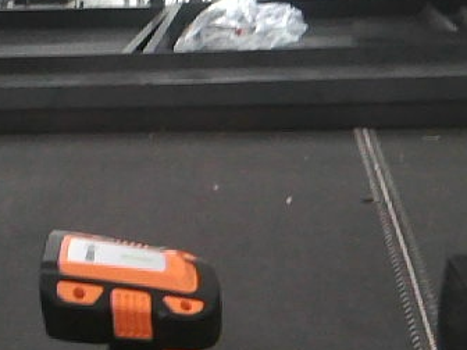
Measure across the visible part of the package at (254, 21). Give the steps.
Real size ~ 29.5 cm
Edges: (191, 23), (303, 21)
Size in pixels = sqrt((303 - 191)**2 + (23 - 21)**2) = 112 px
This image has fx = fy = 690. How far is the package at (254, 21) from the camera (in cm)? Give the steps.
Distance from the camera = focal length * real size / size in pixels = 690 * 29.5 / 112 = 181.7 cm
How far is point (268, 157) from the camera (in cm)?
91.4
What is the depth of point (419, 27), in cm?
187.2
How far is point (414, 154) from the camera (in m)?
0.894
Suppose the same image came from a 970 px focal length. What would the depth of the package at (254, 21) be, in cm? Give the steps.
Distance from the camera = focal length * real size / size in pixels = 970 * 29.5 / 112 = 255.5 cm
